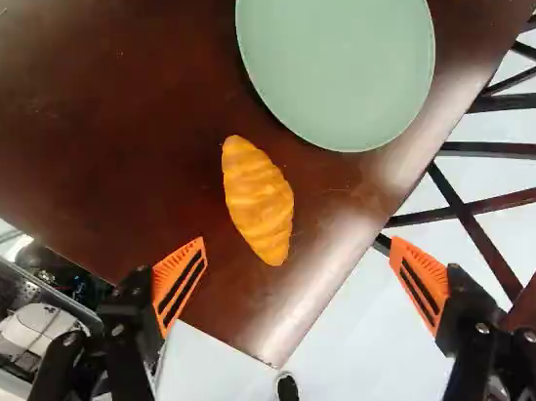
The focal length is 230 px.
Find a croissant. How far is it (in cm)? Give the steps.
Pixel: (260, 202)
Edges: (252, 143), (267, 264)
Apparent size = √((267 − 252)² + (264 − 143)²) = 122 px
True size ≈ 12.8 cm
Depth = focal length × true size ÷ apparent size = 230 × 12.8 ÷ 122 = 24.1 cm
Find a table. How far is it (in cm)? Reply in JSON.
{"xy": [103, 127], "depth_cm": 21.0}
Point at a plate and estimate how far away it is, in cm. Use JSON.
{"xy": [337, 49], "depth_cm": 27.3}
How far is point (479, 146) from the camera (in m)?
0.55
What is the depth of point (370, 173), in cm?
31.0
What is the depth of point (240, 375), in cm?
108.5
